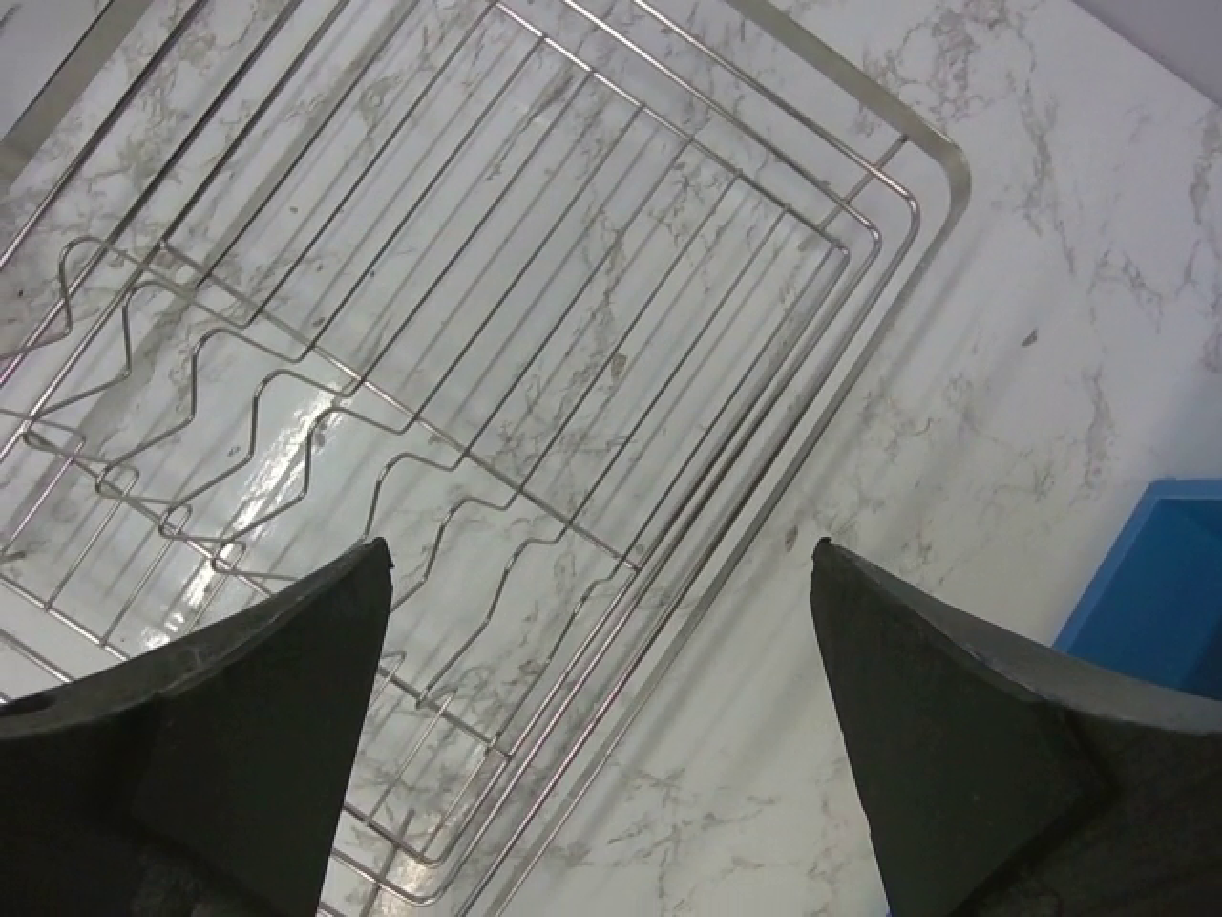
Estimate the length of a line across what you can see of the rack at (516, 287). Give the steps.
Real size ~ 41.0 cm
Opposite edges: (61, 130), (723, 579)
Size in pixels = sqrt((723 - 61)**2 + (579 - 130)**2) = 800 px
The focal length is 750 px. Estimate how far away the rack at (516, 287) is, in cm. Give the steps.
Depth = focal length * real size / size in pixels = 750 * 41.0 / 800 = 38.4 cm
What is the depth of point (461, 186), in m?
0.39
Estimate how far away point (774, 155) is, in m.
0.40
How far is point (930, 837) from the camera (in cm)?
9.6
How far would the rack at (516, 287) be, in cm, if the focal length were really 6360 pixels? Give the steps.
Depth = focal length * real size / size in pixels = 6360 * 41.0 / 800 = 325.9 cm
